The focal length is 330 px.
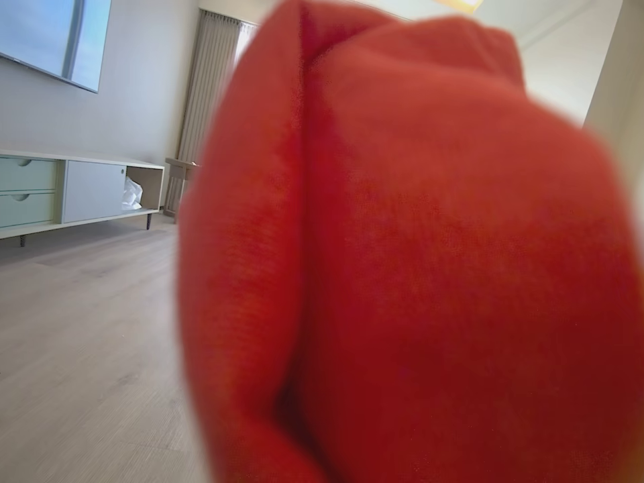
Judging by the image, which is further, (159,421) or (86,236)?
(86,236)

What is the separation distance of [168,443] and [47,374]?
1.354ft

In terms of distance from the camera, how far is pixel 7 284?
51.57 inches

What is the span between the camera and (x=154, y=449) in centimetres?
75.9

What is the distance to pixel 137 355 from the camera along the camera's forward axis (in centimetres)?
107.1

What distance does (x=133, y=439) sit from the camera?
2.543ft

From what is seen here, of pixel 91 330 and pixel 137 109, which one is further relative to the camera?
pixel 137 109

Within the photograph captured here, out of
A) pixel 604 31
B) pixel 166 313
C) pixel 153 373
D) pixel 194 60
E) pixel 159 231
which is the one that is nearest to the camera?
pixel 153 373

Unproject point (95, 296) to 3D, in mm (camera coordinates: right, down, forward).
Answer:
(-887, 216, 1381)

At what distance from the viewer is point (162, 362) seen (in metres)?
1.067

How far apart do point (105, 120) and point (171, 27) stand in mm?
969

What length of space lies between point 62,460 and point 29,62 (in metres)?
1.706

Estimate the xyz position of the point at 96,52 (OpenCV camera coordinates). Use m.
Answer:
(-1.241, -1.045, 1.909)

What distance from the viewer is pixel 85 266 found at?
1.625 meters

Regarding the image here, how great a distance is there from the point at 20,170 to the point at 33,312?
590 mm

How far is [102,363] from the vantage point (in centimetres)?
100.5

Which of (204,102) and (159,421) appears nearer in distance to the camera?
(159,421)

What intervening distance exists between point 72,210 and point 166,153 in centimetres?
145.6

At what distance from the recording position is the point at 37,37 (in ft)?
5.101

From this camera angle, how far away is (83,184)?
168.6 cm

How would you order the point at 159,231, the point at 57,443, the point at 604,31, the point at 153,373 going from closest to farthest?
the point at 57,443
the point at 153,373
the point at 604,31
the point at 159,231

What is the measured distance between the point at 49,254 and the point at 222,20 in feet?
8.166

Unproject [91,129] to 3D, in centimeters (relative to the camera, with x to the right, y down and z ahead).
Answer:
(-138.4, -67.4, 210.5)
